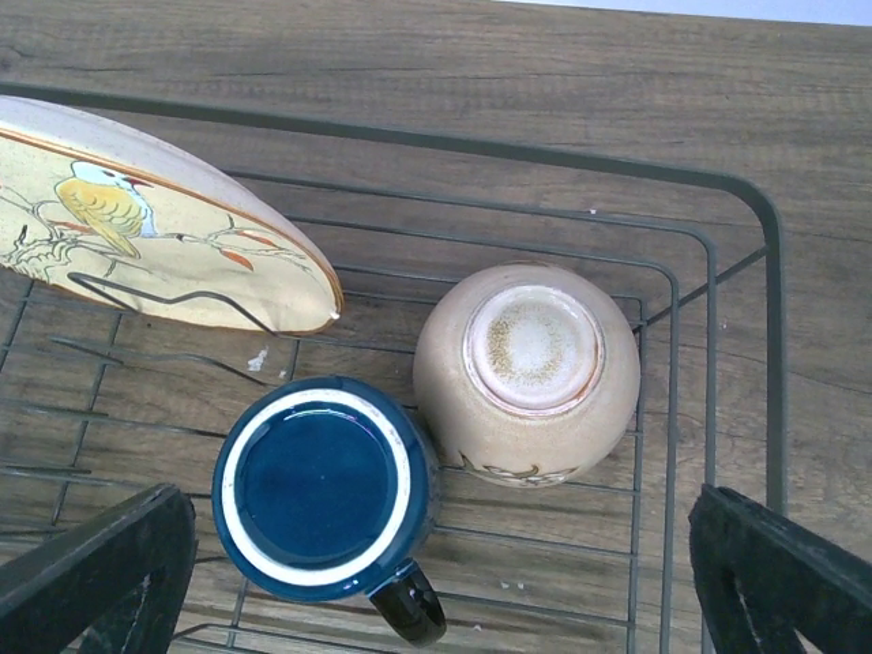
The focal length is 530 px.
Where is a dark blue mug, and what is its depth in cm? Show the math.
Location: (324, 480)
Opposite edges: (321, 378), (330, 600)
Size in pixels = √((330 - 321)² + (600 - 378)²) = 222 px
True size ≈ 7.8 cm
Distance = focal length × true size / size in pixels = 530 × 7.8 / 222 = 18.6 cm
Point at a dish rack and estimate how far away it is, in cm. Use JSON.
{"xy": [540, 534], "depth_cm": 28.4}
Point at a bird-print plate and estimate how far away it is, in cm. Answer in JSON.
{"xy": [104, 200], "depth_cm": 21.1}
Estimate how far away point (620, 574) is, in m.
0.278
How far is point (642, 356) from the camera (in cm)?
30.5
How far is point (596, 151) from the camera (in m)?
0.350
